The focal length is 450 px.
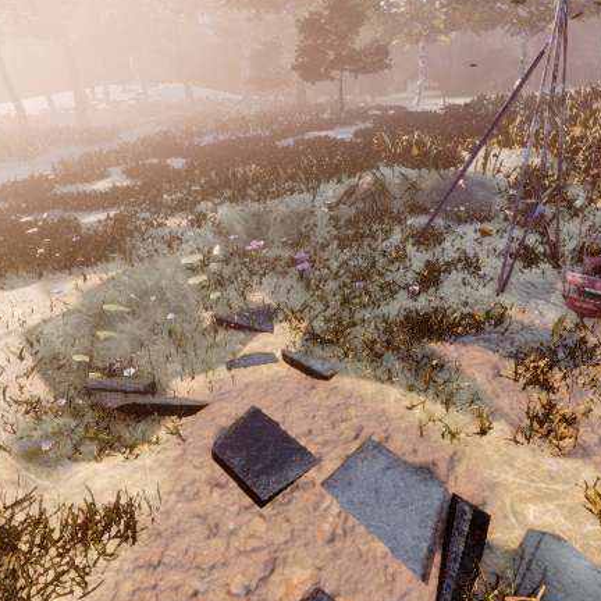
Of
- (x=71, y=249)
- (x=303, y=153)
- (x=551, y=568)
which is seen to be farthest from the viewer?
(x=303, y=153)

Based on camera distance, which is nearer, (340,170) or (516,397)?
(516,397)

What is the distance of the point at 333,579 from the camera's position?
16.7 feet

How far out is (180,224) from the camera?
47.0 ft

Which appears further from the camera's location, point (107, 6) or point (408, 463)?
point (107, 6)

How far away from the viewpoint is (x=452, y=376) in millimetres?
7930

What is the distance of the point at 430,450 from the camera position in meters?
6.54

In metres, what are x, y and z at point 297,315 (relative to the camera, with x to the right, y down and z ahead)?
(-0.09, 0.31, 10.29)

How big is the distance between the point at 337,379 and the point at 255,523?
3047 mm

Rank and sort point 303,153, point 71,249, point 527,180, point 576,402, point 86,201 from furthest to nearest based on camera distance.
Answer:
1. point 303,153
2. point 86,201
3. point 527,180
4. point 71,249
5. point 576,402

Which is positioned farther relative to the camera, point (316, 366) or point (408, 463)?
point (316, 366)

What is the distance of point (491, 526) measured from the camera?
5442mm

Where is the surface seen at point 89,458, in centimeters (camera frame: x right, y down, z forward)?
(-315, 234, 674)

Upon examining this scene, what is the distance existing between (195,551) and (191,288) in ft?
22.7

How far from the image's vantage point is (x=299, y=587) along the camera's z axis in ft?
16.5

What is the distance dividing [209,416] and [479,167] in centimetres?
1469

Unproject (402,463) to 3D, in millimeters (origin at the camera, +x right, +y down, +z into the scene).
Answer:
(1397, 2221, 6238)

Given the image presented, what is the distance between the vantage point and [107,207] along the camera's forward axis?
17165mm

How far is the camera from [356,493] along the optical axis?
5989mm

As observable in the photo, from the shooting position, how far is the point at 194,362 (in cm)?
909

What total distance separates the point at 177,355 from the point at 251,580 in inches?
201

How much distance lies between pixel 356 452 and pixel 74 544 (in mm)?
3791

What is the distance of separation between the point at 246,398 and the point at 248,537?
263 cm
